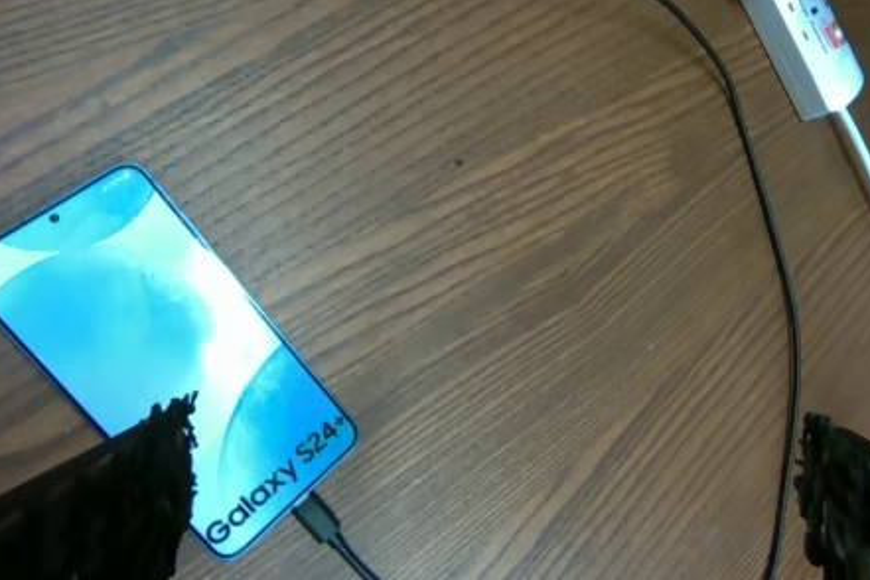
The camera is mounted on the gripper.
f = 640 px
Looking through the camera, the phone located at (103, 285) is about 0.254 m away.
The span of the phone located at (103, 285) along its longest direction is 0.156 m.
